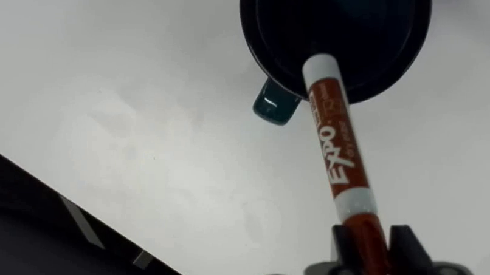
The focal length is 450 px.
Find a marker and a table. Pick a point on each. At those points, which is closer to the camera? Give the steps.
Marker: at (338, 135), depth ~ 19.2 cm
Table: at (157, 175), depth ~ 38.7 cm
Comparison: 19.2 < 38.7
Answer: marker
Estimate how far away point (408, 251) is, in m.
0.144
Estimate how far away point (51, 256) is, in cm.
71.9
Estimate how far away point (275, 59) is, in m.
0.254
